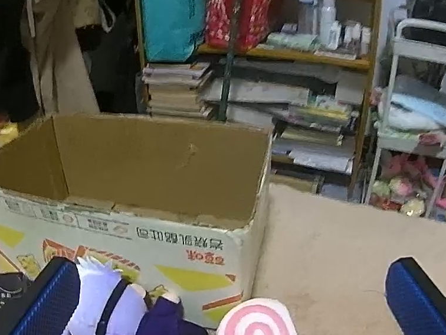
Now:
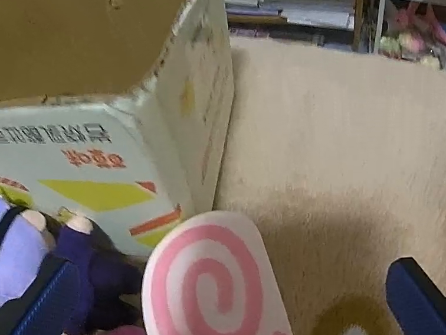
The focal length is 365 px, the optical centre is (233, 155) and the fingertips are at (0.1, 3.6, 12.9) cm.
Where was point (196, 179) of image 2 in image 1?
[249, 279]
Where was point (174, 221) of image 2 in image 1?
[237, 301]
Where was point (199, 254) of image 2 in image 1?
[254, 319]
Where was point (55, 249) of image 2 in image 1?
[151, 311]
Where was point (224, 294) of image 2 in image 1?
out of view
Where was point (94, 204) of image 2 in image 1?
[187, 285]
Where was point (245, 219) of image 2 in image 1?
[280, 304]
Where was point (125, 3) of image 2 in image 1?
[200, 152]
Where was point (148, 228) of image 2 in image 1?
[217, 305]
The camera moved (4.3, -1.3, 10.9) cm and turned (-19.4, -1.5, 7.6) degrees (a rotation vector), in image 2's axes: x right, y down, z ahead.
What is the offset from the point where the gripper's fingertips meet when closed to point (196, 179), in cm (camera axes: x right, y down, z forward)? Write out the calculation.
Match in image 1: (249, 279)
Lens distortion: small
With the camera's turn undone = (249, 279) rotated by (19.4, 1.5, -7.6) degrees = (265, 148)
Shift in x = 265 − 196 = 69 px
Pixels from centre = 265 − 233 = 32 px
Depth = (focal length × move right − pixels from centre × move ahead) ÷ shift = (365 × 4.3 − 32 × 10.9) ÷ 69 = (1569.5 − 348.8) ÷ 69 = 1220.7 ÷ 69 = 17.7 cm
Right of the camera = (x − centre x) × depth ÷ focal length = (196 − 233) × 17.7 ÷ 365 = -1.8 cm
Down from the camera = (y − centre y) × depth ÷ focal length = (179 − 155) × 17.7 ÷ 365 = 1.2 cm
Offset = (right, down, depth) − fingertips = (-1.8, 1.2, 17.7) − (0.1, 3.6, 12.9) = (-1.9, -2.4, 4.8) cm
Would closing now pinch that exact spot? no
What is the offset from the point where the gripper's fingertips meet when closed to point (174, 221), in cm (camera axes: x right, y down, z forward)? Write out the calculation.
Match in image 1: (237, 301)
Lens distortion: small
With the camera's turn undone = (237, 301) rotated by (19.4, 1.5, -7.6) degrees = (256, 168)
Shift in x = 256 − 174 = 82 px
Pixels from centre = 256 − 233 = 23 px
Depth = (focal length × move right − pixels from centre × move ahead) ÷ shift = (365 × 4.3 − 23 × 10.9) ÷ 82 = (1569.5 − 250.7) ÷ 82 = 1318.8 ÷ 82 = 16.1 cm
Right of the camera = (x − centre x) × depth ÷ focal length = (174 − 233) × 16.1 ÷ 365 = -2.6 cm
Down from the camera = (y − centre y) × depth ÷ focal length = (221 − 155) × 16.1 ÷ 365 = 2.9 cm
Offset = (right, down, depth) − fingertips = (-2.6, 2.9, 16.1) − (0.1, 3.6, 12.9) = (-2.7, -0.7, 3.2) cm
Would closing now pinch that exact spot? no
